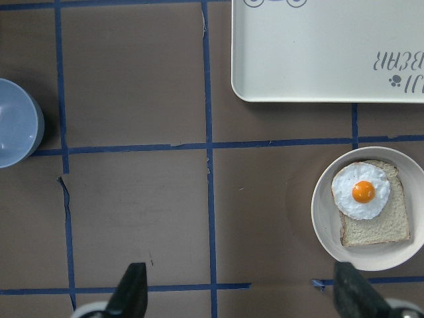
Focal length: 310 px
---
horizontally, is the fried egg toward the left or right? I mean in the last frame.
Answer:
Right
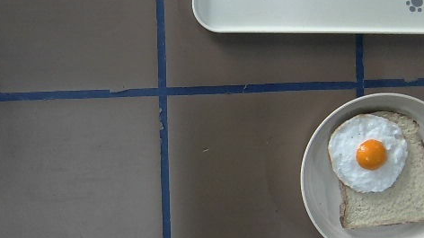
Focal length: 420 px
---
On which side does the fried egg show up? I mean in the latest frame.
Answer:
Right
